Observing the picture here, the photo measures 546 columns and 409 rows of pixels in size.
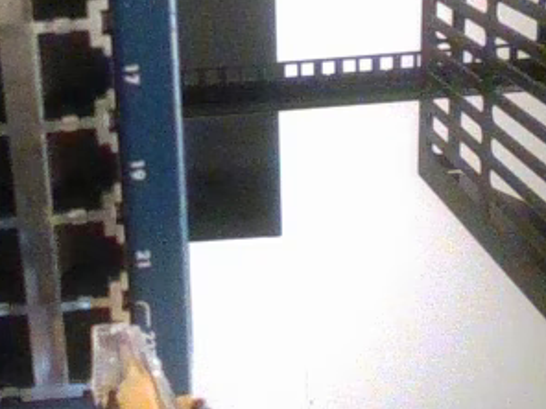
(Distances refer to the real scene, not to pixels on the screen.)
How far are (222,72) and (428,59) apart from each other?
35.0 centimetres

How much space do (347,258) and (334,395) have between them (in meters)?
0.53

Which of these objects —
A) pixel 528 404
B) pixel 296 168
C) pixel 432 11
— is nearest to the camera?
pixel 432 11

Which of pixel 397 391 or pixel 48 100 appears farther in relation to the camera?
pixel 397 391

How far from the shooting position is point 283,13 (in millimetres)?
2934

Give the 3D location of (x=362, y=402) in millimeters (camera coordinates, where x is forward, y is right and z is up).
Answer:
(4132, 322, -719)

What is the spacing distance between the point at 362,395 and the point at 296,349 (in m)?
0.31

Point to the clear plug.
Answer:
[122,358]

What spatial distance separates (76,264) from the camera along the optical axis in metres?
0.17

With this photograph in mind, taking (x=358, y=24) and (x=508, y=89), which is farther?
(x=358, y=24)

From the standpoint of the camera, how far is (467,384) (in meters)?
4.16

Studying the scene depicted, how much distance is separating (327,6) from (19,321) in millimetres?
2818

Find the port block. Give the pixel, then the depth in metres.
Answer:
[11,96], 0.157 metres

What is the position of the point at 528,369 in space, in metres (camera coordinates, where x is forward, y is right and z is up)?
(4.163, 0.910, -0.593)

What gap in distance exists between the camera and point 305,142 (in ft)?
12.38

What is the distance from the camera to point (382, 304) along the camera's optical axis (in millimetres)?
4014

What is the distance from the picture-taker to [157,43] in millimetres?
158

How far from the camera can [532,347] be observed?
4132 millimetres

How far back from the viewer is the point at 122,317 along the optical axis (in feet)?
0.56
